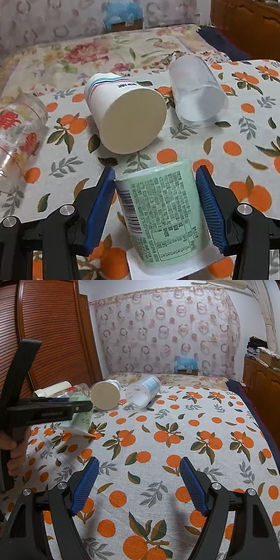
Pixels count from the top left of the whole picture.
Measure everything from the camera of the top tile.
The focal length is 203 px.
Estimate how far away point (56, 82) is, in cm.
82.1
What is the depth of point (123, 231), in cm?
14.8
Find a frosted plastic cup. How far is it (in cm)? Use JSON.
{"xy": [197, 96], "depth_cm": 22.1}
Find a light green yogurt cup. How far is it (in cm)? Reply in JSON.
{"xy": [165, 214], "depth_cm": 9.6}
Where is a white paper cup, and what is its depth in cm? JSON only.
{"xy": [127, 117], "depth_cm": 18.0}
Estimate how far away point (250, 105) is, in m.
0.26
